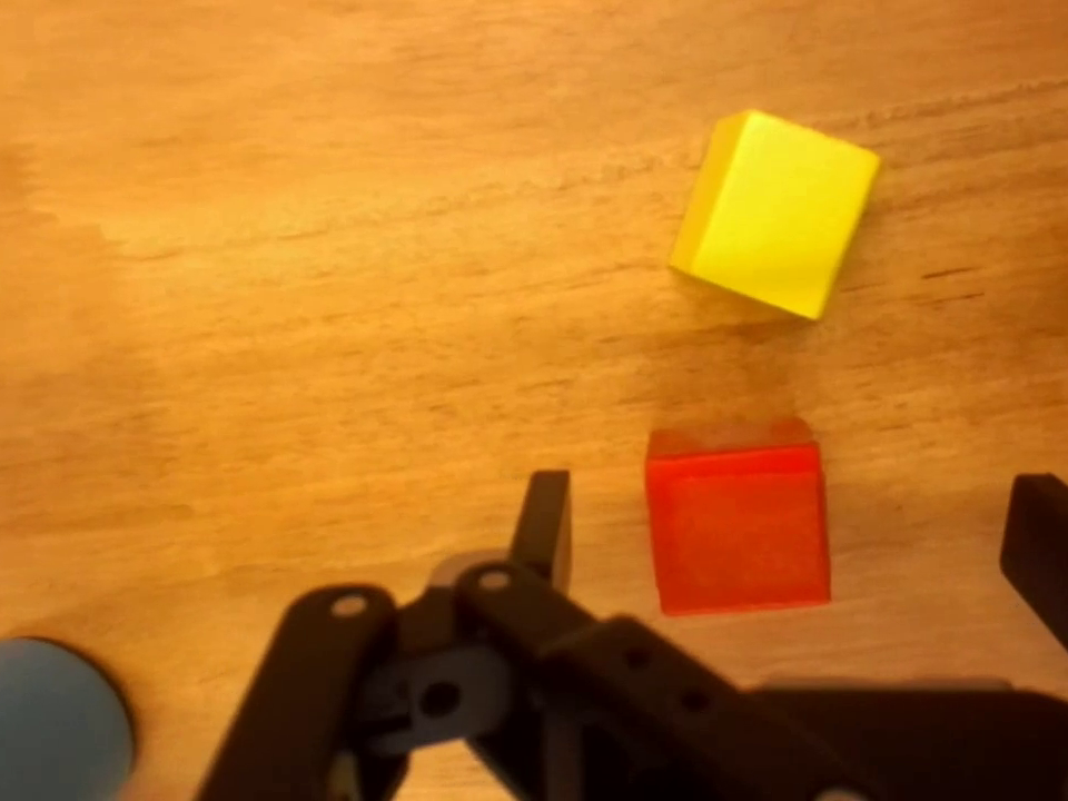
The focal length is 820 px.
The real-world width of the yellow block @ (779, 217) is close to 0.04 m.
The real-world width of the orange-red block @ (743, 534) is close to 0.04 m.
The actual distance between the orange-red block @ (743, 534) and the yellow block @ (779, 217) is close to 0.07 m.
